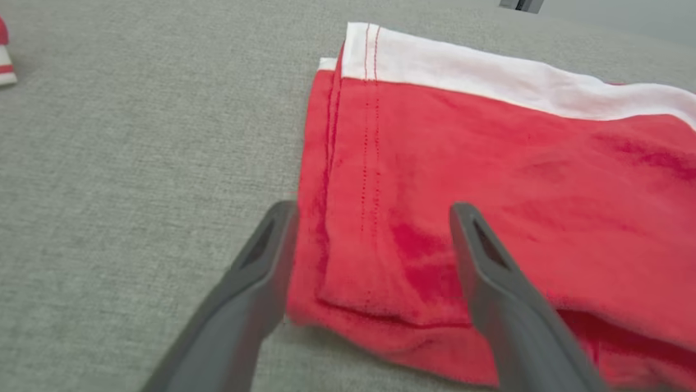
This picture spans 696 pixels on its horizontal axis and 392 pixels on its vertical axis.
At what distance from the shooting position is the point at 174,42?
0.738ft

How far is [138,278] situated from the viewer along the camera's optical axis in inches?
5.27

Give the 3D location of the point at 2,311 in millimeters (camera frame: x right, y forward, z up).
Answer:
(-102, 125, -34)

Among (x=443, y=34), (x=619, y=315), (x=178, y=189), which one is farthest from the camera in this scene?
(x=443, y=34)

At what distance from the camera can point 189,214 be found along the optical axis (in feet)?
0.492

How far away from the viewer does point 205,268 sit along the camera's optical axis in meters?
0.137

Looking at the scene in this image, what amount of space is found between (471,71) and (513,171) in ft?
0.221

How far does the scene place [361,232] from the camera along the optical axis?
141 mm

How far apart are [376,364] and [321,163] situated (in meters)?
0.080

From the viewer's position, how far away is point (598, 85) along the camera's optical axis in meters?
0.200

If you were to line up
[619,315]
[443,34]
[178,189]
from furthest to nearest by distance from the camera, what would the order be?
1. [443,34]
2. [178,189]
3. [619,315]

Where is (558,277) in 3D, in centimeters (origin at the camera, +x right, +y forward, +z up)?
(7.0, 12.8, -2.7)

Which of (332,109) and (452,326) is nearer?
(452,326)

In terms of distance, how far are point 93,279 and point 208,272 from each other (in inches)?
1.37

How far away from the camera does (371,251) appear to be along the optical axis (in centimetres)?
13.5

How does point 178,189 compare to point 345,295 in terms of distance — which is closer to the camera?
point 345,295

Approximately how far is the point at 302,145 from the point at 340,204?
0.042m

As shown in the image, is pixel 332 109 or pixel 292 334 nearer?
pixel 292 334

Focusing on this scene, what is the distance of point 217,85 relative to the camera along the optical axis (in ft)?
0.657

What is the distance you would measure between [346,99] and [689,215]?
15.4 cm

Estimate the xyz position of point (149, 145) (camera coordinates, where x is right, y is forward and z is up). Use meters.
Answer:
(-0.081, 0.170, 0.021)

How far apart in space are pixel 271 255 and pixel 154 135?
0.118 m

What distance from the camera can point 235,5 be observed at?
26.5 centimetres
